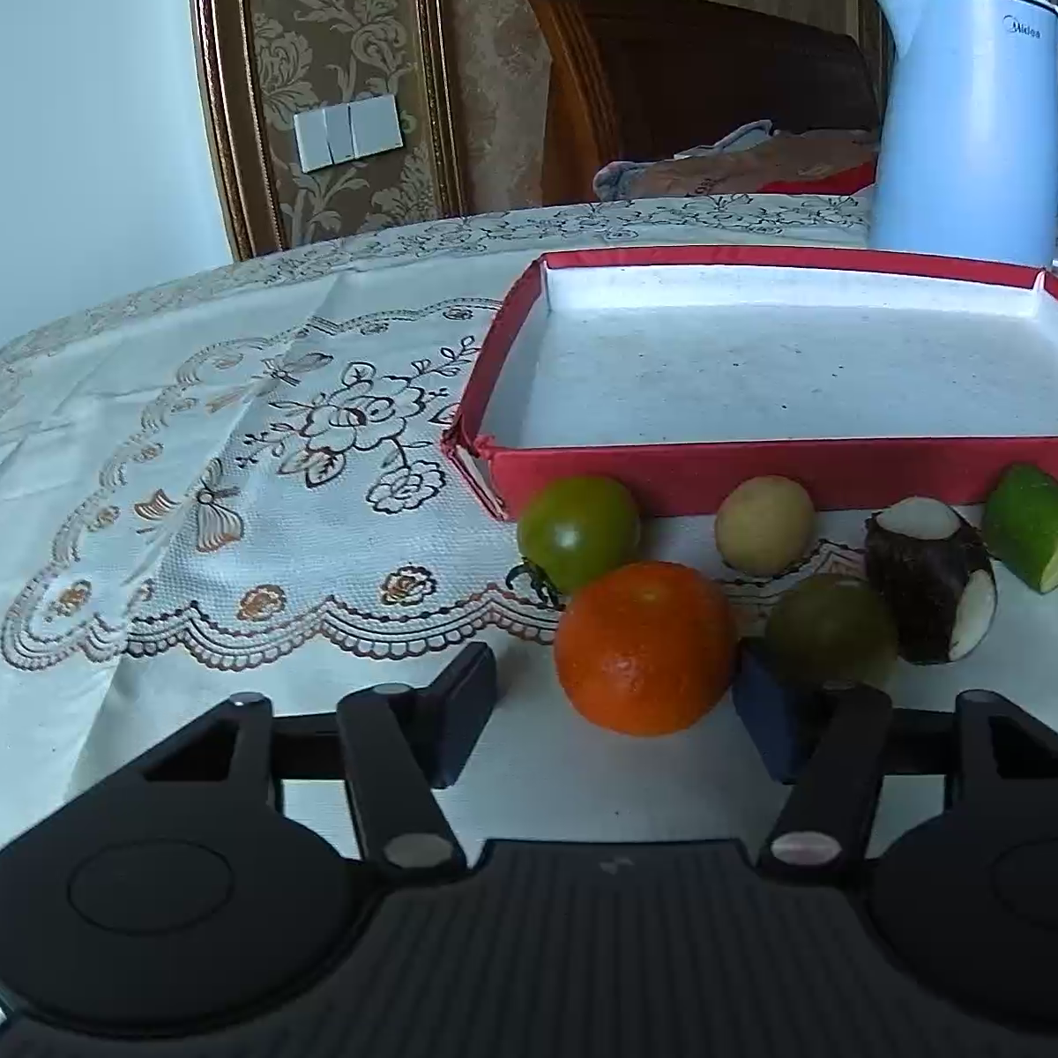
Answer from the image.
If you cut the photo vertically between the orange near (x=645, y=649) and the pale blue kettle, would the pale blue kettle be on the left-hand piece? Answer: No.
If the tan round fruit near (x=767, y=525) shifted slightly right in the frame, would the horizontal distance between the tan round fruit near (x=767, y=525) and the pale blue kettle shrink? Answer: Yes.
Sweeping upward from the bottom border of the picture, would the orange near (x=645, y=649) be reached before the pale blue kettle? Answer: Yes.
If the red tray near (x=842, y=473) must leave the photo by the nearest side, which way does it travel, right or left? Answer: Right.
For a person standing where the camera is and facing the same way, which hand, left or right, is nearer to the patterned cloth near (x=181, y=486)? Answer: Left.
